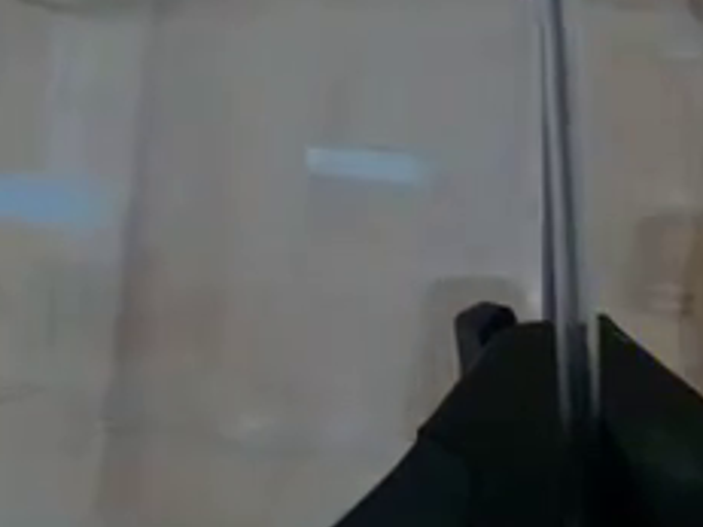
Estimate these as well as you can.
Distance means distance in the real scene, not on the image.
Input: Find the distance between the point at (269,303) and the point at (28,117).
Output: 11.6 centimetres
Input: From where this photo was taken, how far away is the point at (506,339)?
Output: 9.7 centimetres
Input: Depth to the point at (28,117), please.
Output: 36.9 centimetres
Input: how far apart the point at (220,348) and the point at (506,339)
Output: 25.6 centimetres
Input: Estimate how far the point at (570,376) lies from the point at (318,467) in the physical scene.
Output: 25.5 centimetres
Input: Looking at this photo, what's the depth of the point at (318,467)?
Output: 33.4 centimetres
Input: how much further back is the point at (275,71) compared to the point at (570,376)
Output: 24.2 centimetres
